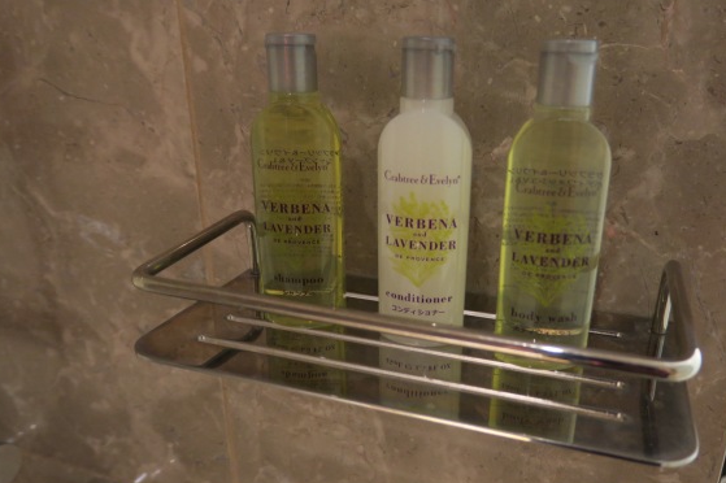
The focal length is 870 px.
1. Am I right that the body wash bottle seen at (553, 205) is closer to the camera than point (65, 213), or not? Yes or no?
yes
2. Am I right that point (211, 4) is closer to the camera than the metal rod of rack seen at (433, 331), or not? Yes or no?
no
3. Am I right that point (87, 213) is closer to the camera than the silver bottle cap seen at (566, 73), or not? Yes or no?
no
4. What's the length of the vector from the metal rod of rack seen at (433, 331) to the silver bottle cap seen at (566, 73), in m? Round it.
0.12 metres
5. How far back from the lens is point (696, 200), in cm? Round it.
41 centimetres
